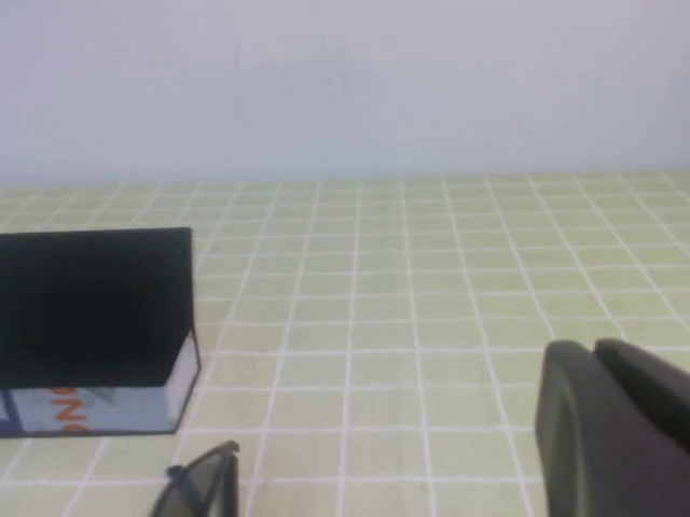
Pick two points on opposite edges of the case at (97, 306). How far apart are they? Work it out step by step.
Physical size ≈ 13.1 cm
Endpoints: (96, 230), (101, 434)
Apparent size = √((101 - 96)² + (434 - 230)²) = 204 px
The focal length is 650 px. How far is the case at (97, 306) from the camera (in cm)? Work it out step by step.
Distance from the camera = focal length · physical size / apparent size = 650 · 13.1 / 204 = 41.7 cm
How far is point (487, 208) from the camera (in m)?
0.666
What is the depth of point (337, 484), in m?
0.350
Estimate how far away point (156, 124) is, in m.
0.741
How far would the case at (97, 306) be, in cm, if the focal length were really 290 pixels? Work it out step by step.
Distance from the camera = focal length · physical size / apparent size = 290 · 13.1 / 204 = 18.6 cm
